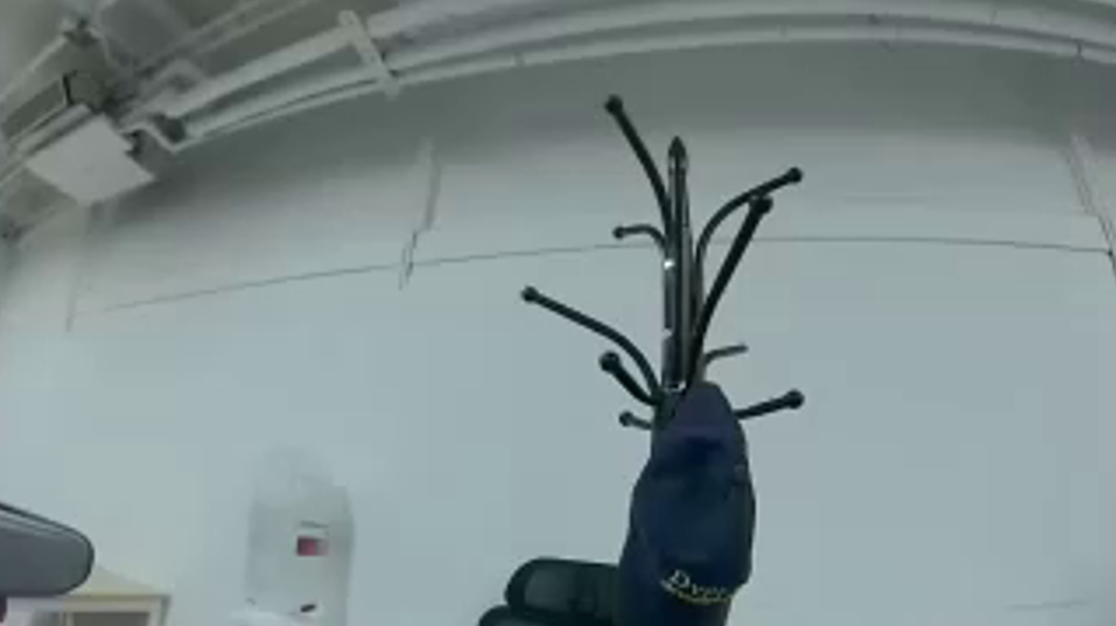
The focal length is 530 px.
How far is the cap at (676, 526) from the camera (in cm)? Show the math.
True size ≈ 11.1 cm
Endpoints: (631, 519), (748, 539)
Size in pixels = √((748 − 631)² + (539 − 519)²) = 119 px
Depth = focal length × true size ÷ size in pixels = 530 × 11.1 ÷ 119 = 49.4 cm
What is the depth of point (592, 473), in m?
1.573
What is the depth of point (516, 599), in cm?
141.3
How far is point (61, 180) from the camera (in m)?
2.648
